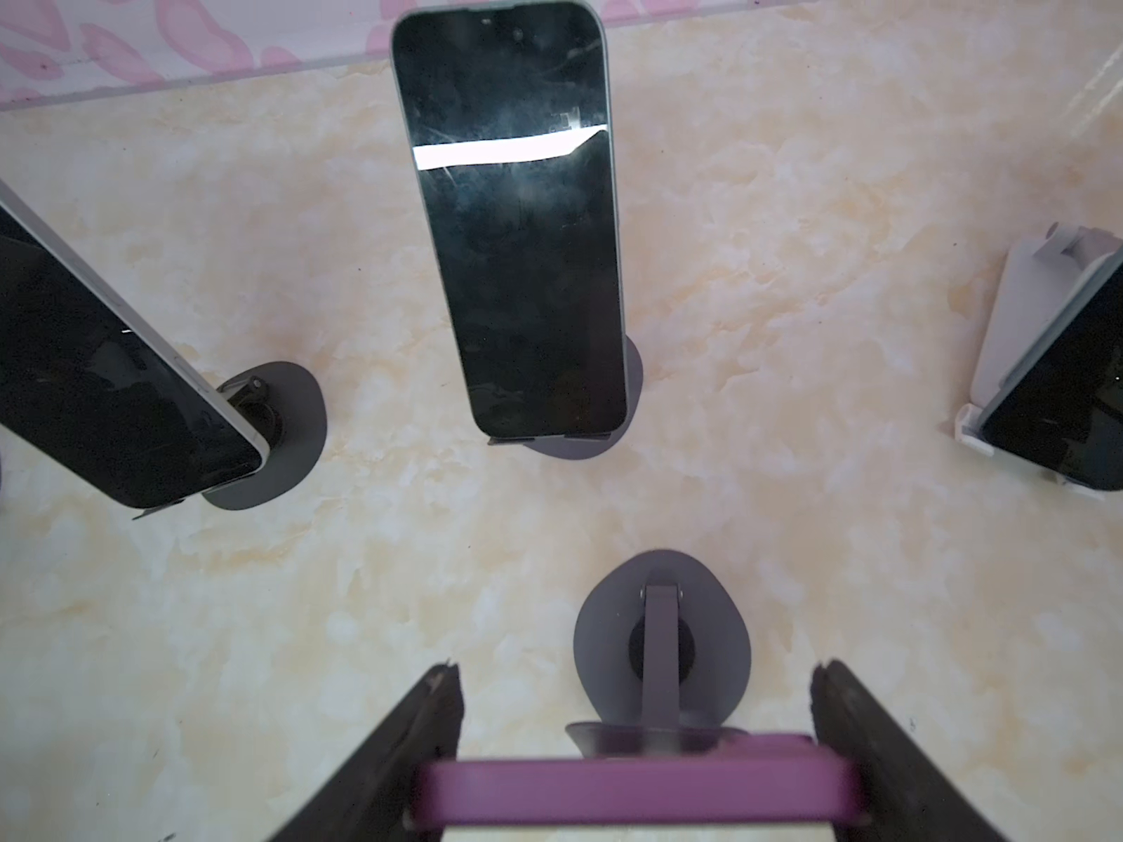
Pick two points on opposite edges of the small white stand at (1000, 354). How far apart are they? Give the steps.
Real size ~ 12.6 cm
Edges: (954, 432), (1077, 227)
Apparent size = sqrt((1077 - 954)**2 + (432 - 227)**2) = 239 px
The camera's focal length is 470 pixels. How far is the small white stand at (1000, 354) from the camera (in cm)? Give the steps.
Distance = focal length * real size / apparent size = 470 * 12.6 / 239 = 24.8 cm
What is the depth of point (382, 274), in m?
0.310
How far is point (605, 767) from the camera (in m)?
0.068
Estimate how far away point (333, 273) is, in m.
0.313
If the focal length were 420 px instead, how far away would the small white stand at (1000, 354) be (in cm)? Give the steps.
Distance = focal length * real size / apparent size = 420 * 12.6 / 239 = 22.1 cm
